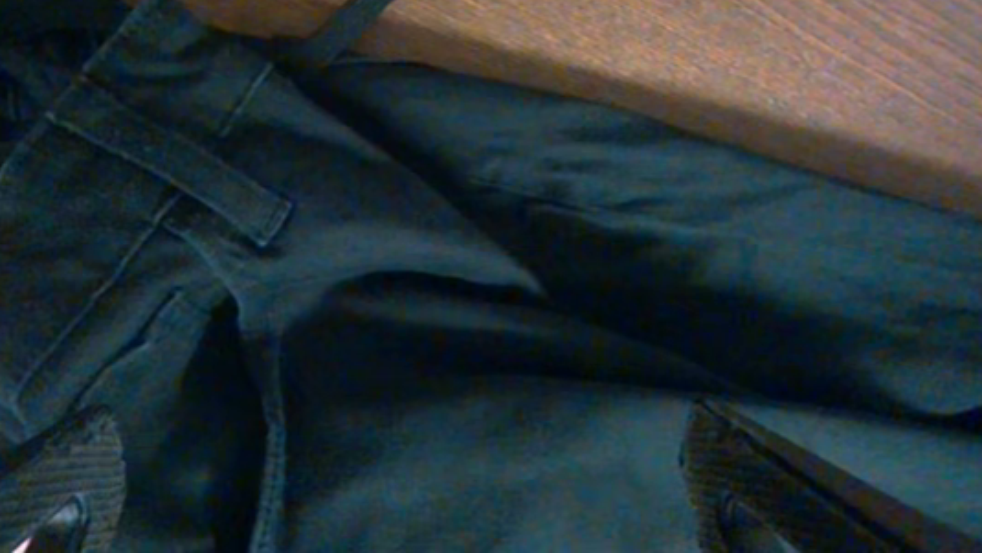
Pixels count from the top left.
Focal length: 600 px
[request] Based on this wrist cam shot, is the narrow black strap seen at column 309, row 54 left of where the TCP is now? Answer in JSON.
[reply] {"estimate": true}
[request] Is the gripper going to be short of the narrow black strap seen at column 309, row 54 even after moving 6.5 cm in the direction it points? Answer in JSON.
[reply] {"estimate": true}
